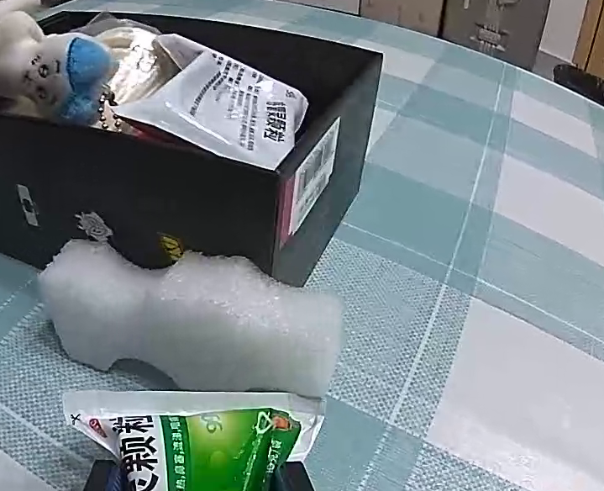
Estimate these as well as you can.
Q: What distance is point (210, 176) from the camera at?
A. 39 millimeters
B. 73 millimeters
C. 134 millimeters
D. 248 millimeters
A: C.
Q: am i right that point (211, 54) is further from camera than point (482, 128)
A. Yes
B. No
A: B.
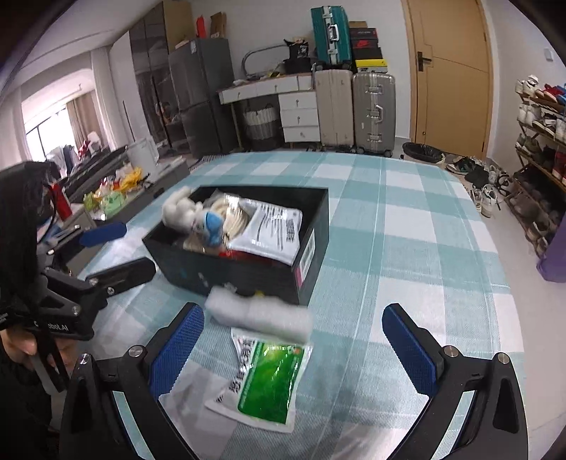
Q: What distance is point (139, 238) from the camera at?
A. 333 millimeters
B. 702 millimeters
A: A.
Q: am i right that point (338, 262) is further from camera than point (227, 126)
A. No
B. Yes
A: A.
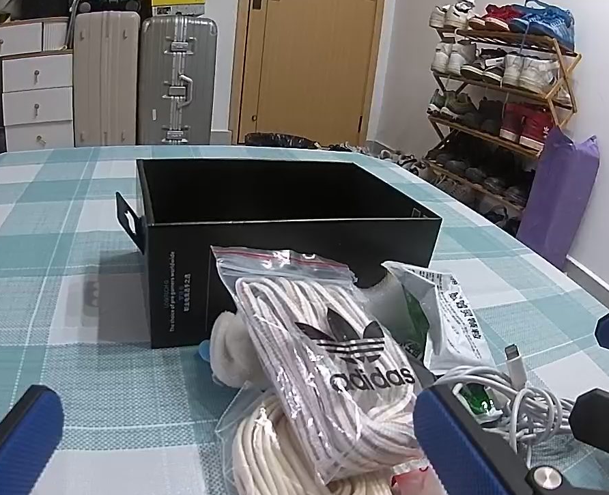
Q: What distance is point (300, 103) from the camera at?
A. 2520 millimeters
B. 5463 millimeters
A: A.
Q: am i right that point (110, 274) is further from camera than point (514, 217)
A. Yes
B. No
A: B.
